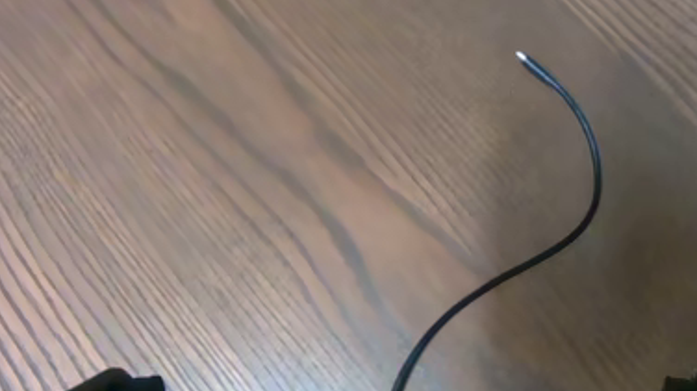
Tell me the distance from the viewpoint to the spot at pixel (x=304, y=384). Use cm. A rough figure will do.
36
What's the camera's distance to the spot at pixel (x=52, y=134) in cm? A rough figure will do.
43
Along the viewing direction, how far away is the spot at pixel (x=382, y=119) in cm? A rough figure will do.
41
